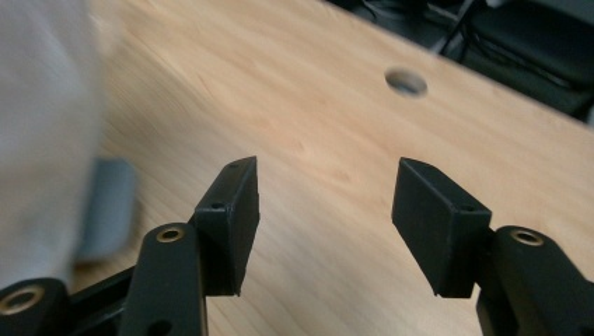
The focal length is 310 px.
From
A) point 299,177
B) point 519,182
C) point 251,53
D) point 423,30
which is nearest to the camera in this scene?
point 299,177

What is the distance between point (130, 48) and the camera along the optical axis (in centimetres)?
33.1

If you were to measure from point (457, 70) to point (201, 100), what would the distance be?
0.312 metres

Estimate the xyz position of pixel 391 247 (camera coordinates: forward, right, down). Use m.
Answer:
(0.224, 0.070, 0.059)

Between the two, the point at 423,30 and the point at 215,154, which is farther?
the point at 423,30

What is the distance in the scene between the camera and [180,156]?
25.1 cm

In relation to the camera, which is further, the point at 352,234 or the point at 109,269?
the point at 352,234

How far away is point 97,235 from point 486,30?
3.456 feet

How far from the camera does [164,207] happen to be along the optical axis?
0.222 m

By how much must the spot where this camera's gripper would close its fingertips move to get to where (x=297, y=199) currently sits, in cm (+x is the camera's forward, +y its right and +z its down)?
(12.8, -0.8, 1.8)

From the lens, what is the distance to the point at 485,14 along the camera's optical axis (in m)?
0.914

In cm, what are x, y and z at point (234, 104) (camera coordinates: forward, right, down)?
(29.6, -6.0, -6.2)

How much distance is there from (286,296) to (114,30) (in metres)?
0.352

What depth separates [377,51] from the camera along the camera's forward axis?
0.385 meters

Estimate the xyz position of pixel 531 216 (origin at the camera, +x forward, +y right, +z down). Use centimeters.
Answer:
(25.5, 19.8, 4.1)

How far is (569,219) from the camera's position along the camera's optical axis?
258mm

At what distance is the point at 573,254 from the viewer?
0.238m

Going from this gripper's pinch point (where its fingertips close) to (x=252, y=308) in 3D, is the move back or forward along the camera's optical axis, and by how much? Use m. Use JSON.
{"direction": "forward", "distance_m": 0.076}

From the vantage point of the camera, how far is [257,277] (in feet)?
0.657

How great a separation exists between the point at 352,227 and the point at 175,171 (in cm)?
14.5

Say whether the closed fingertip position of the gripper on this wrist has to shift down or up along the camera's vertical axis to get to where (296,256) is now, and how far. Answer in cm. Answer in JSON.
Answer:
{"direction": "down", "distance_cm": 5.6}

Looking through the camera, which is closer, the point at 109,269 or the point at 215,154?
the point at 109,269

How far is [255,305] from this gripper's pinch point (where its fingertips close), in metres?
0.116

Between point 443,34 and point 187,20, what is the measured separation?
181.0 centimetres

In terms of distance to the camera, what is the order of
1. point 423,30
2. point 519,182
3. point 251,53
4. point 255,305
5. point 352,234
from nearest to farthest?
point 255,305 < point 352,234 < point 519,182 < point 251,53 < point 423,30

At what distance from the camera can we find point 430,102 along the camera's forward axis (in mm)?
334

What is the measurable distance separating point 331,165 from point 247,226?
0.611 ft
